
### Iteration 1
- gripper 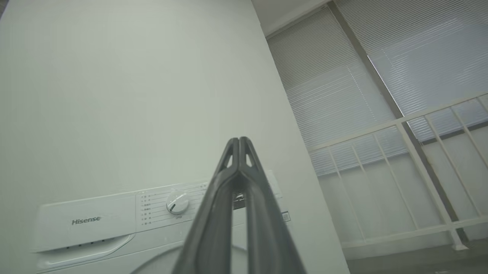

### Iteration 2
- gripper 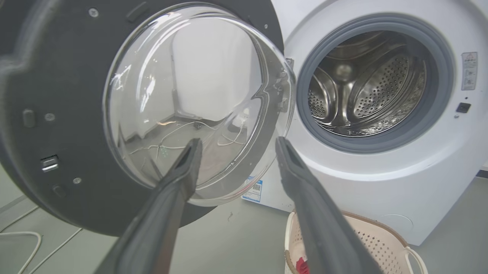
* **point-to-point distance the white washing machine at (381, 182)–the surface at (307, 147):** 22 cm.
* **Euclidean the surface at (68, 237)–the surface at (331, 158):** 89 cm.
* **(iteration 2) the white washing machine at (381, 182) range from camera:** 52 cm.
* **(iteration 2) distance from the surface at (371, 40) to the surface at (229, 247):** 89 cm.
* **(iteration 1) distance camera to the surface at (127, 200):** 45 cm.
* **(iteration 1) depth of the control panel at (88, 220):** 41 cm.
